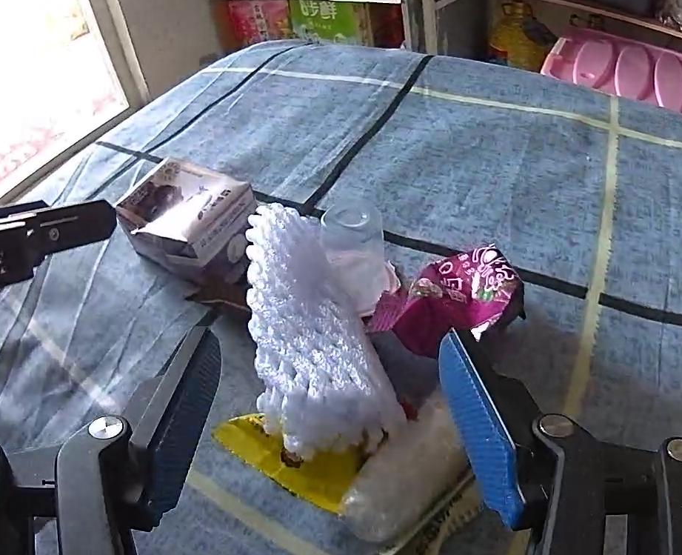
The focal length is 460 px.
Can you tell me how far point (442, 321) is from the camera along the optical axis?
6.24 inches

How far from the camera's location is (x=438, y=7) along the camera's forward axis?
34.32 inches

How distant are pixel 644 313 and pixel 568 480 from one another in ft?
0.526

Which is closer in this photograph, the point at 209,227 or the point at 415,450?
the point at 415,450

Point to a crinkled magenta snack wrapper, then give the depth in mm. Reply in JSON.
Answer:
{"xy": [452, 293], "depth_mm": 167}

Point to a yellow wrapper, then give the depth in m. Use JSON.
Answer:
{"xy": [282, 462], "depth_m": 0.146}

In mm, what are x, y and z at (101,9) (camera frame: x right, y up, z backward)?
(-695, 754, -1011)

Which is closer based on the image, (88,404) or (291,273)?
(291,273)

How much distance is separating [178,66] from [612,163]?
133.6 centimetres

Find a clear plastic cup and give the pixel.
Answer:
(352,227)

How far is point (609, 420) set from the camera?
15.5 cm

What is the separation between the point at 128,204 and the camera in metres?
0.236

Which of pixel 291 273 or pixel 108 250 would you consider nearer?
pixel 291 273

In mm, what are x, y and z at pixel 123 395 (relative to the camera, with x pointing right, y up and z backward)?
(-103, -59, -197)

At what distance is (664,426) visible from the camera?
146 mm

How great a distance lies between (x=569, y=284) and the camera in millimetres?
203

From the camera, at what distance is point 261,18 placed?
1197 millimetres

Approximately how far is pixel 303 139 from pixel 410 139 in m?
0.077

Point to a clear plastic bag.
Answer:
(403,482)

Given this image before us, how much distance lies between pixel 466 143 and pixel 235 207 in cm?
16.1

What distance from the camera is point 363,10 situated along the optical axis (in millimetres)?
1026

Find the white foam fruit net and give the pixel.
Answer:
[319, 340]
